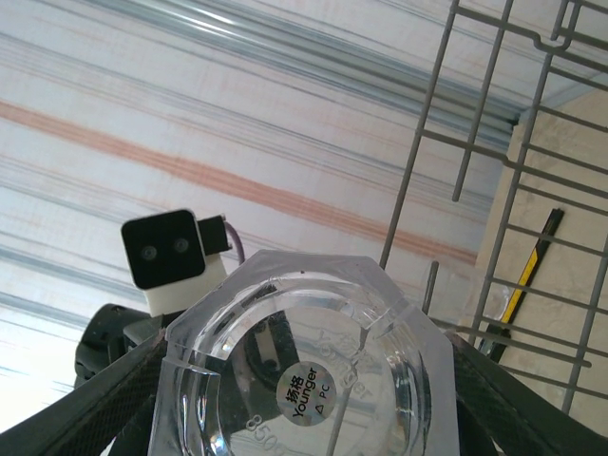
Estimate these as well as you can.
How far away from the viewer does point (344,443) sit? Give it in inches. Roughly is fine. Reply in plain English.

3 inches or so.

How much distance separates the camera from point (188,197)? Give it in inches. Roughly is fine. Reply in plain English.

25 inches or so.

Depth order question: does point (116,37) come after point (292,319) going away from the camera?

yes

Which of these is closer to the viewer: point (427,227) or point (130,367)? Reply in plain English.

It's point (130,367).

Range to point (130,410)? Give it in inches. Roughly is fine. Reply in plain English.

Somewhere near 3 inches.

